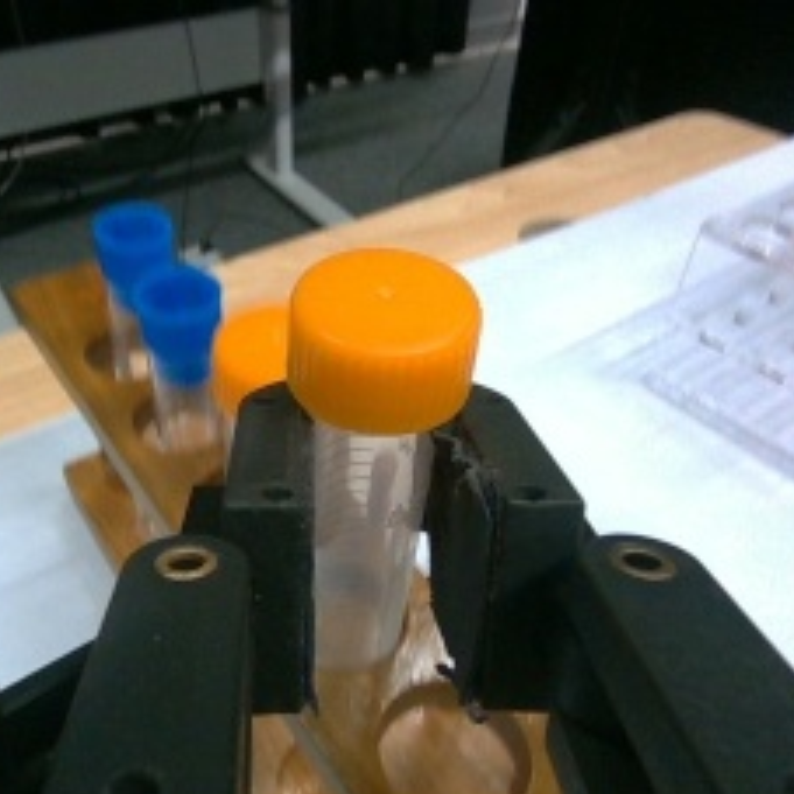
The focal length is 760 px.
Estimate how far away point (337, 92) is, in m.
2.324
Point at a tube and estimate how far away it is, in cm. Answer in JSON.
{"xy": [365, 526], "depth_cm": 8.7}
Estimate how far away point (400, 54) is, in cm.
237.0
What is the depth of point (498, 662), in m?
0.080
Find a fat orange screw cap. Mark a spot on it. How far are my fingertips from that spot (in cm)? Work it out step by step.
Where the fingertips would meet: at (361, 471), depth ≈ 11.4 cm
Fat orange screw cap: at (386, 337), depth ≈ 6.9 cm
Ahead = object depth − fingertip depth = 6.9 − 11.4 = -4.5 cm
Right of the fingertips ≈ -0.1 cm
Down from the fingertips ≈ -1.5 cm
Distance = √(ahead² + right² + down²) = √((-4.5)² + (-0.1)² + (-1.5)²) = 4.7 cm
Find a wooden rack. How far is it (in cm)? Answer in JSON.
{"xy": [438, 771], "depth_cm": 11.3}
